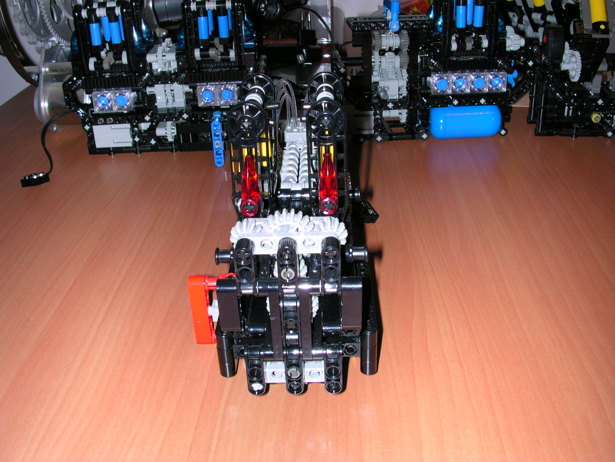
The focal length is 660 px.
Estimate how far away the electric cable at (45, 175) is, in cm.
54.9
